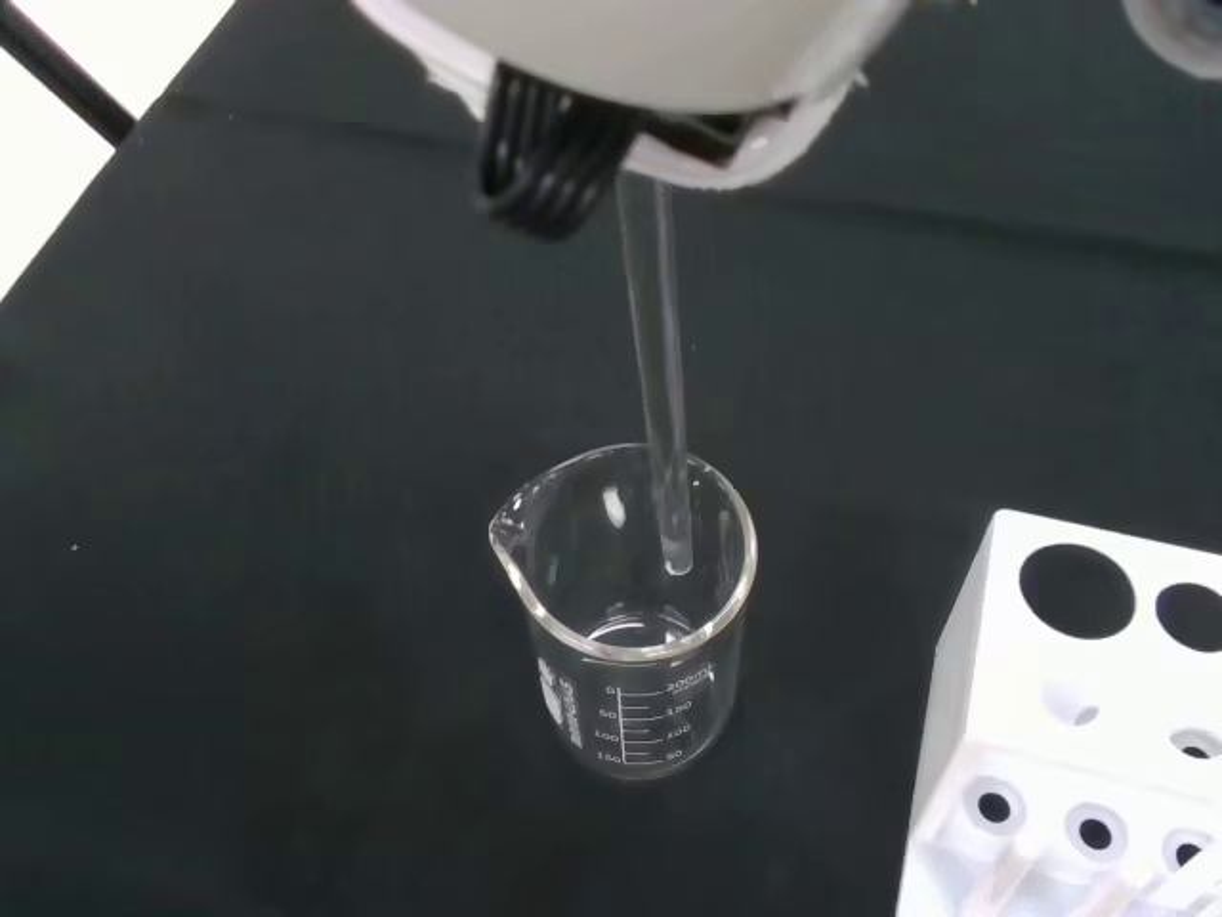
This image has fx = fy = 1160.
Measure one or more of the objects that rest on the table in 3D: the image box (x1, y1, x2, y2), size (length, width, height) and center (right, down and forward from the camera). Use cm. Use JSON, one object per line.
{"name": "glass beaker", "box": [489, 445, 758, 779], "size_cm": [6.9, 6.7, 9.7], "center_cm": [0.7, 5.2, 36.0]}

